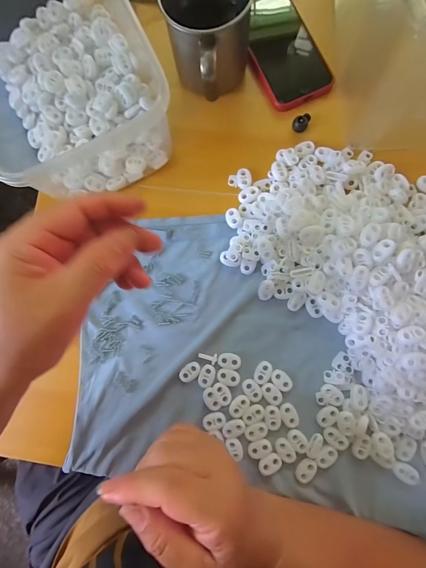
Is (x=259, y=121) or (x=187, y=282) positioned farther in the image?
(x=259, y=121)

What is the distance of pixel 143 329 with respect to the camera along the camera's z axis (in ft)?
0.926

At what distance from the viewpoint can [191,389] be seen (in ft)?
0.897

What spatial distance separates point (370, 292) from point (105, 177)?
288 mm

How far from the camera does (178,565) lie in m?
0.161

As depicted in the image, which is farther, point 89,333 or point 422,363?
point 89,333

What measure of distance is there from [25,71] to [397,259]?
1.391 feet

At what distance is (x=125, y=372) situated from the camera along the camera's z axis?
0.278 metres

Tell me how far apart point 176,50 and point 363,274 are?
0.283 m

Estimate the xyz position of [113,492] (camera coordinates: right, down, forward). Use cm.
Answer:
(-6.0, 12.5, 16.4)

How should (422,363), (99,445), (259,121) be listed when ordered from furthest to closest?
(259,121) > (99,445) > (422,363)

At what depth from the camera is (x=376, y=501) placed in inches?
9.98

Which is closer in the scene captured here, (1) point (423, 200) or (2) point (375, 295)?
(2) point (375, 295)

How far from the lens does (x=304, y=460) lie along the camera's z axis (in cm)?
25.7

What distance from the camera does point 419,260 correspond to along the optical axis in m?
0.247

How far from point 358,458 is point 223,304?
18.9 cm

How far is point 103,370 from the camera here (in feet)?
0.918

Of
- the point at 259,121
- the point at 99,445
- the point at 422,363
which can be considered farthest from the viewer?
the point at 259,121

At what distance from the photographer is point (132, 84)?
0.291m

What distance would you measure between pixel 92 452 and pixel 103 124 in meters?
0.334

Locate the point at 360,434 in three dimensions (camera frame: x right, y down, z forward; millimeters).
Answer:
(136, 139, 254)

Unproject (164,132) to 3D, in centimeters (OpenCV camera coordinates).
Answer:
(-5.1, -16.1, 29.1)

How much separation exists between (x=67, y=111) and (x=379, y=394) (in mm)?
420
